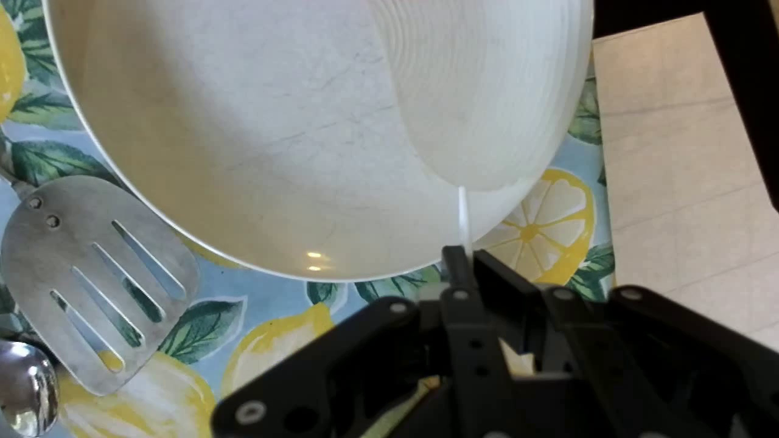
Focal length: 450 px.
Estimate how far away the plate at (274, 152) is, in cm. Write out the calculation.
Actual span ≈ 20.0 cm
Edges: (94, 141), (560, 141)
Span in the image = 560 − 94 = 466 px
Distance from the camera = focal length × actual span / span in the image = 450 × 20.0 / 466 = 19.3 cm
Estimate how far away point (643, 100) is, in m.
1.08
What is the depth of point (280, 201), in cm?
21.3
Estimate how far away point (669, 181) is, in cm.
115.0
